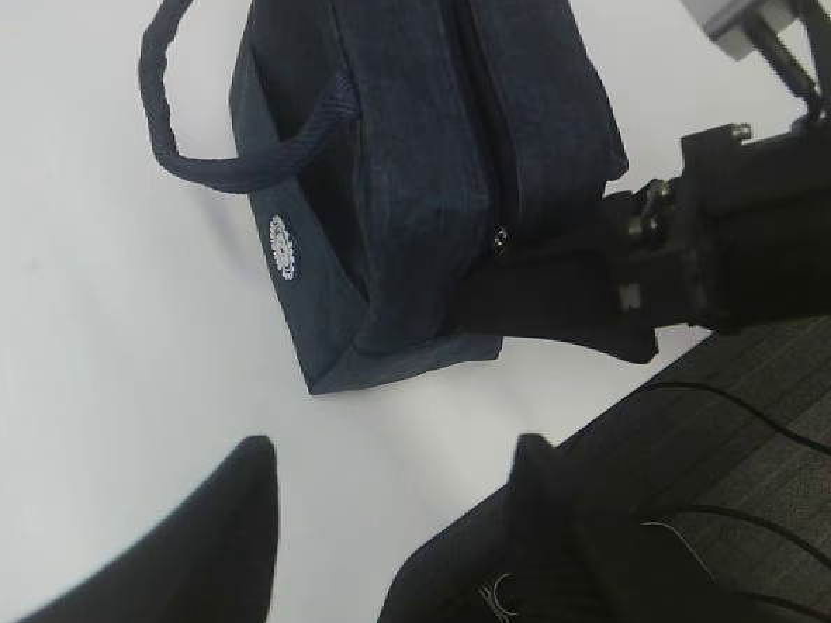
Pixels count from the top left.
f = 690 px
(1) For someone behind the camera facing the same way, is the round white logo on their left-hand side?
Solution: yes
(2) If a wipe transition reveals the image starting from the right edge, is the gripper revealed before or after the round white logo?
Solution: before
